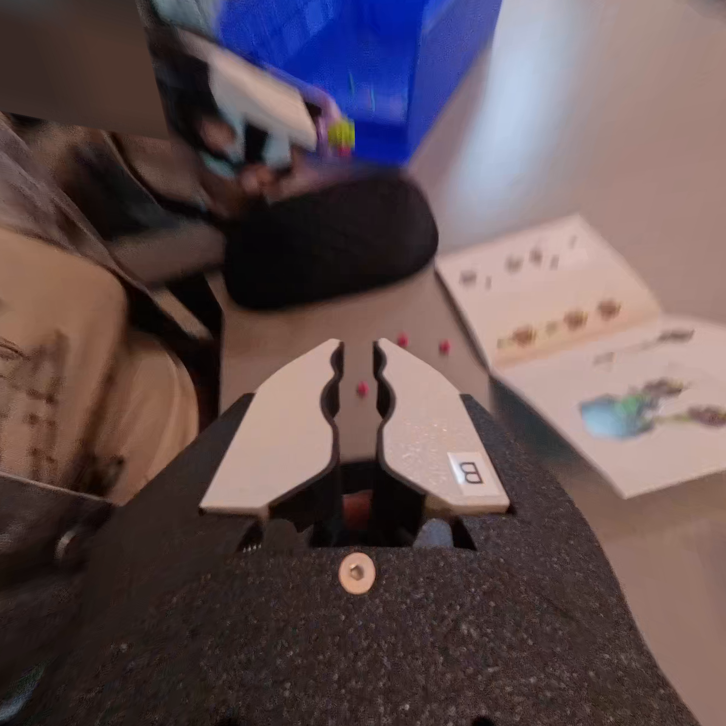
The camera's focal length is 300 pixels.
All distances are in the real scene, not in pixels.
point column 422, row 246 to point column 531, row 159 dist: 15.4cm.
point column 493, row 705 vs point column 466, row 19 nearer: Point column 493, row 705.
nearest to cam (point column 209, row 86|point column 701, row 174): Point column 209, row 86.
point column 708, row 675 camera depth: 13.3cm.
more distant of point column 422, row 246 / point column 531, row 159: Point column 531, row 159.
